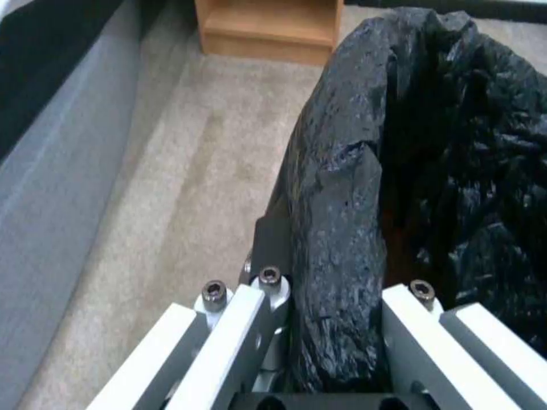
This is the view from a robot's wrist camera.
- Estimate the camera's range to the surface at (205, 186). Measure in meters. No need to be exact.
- 0.60m
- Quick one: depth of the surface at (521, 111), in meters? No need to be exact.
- 0.15m
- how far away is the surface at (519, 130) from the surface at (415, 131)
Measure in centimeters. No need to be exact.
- 5cm
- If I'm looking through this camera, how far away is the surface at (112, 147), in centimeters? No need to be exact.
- 59cm
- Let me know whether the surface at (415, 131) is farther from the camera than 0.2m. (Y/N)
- N
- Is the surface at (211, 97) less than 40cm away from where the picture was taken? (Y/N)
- N
